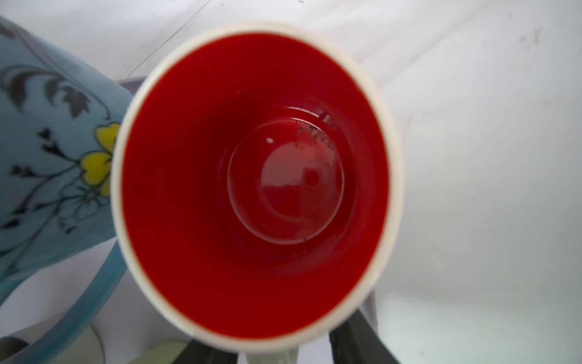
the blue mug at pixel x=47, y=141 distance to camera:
54 millimetres.
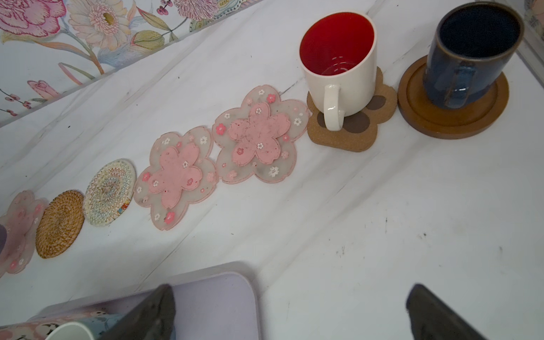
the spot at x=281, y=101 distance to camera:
352 millimetres.
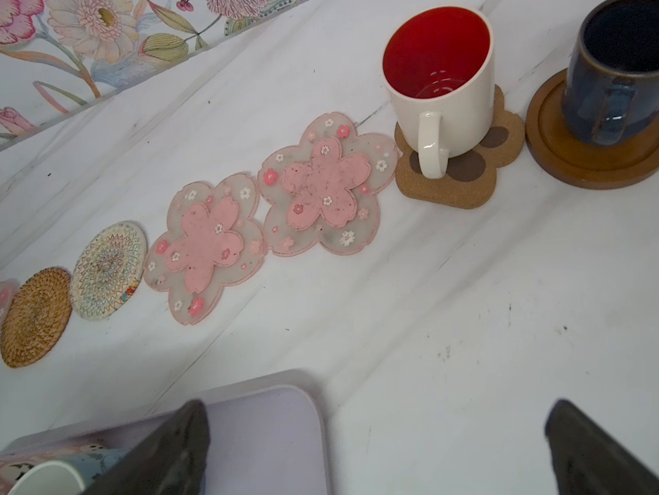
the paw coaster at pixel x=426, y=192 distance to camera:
294 millimetres.
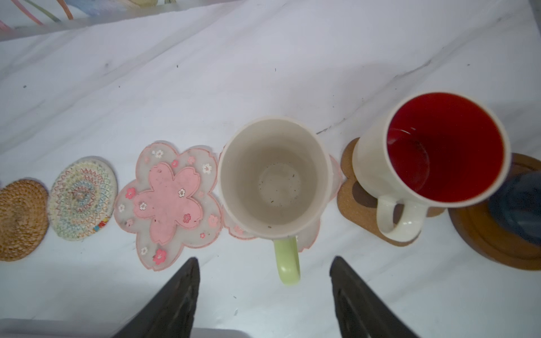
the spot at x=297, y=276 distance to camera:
138 millimetres.
